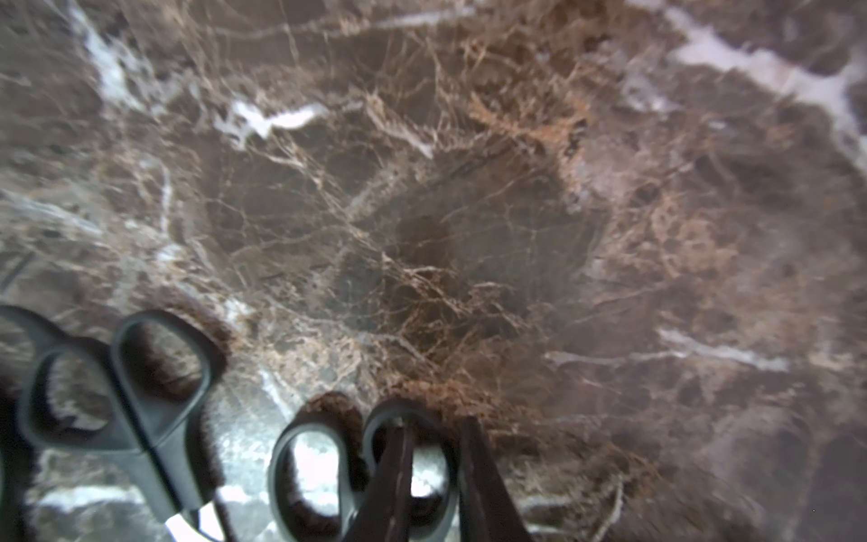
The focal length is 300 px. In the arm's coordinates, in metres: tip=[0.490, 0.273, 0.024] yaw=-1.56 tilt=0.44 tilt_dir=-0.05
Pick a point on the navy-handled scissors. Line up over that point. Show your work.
Navy-handled scissors: at (146, 439)
Spot straight below the gripper: (444, 436)
Offset right in the image ≈ -0.092 m
Offset up in the image ≈ 0.003 m
Image right, in the arm's axes = (cos(yaw), sin(yaw)) = (cos(-1.56), sin(-1.56)) = (0.011, -1.000)
Image up, in the arm's axes = (-sin(yaw), cos(yaw)) = (1.000, 0.011)
Move = offset right × image right + offset up × image up = -0.092 × (0.011, -1.000) + 0.003 × (1.000, 0.011) = (0.002, 0.092) m
New position = tip + move = (0.490, 0.273) + (0.002, 0.092) = (0.492, 0.365) m
Length of the move = √(0.002² + 0.092²) = 0.092 m
Lined up before moving (within 0.02 m)? 0.092 ≥ 0.02, so no
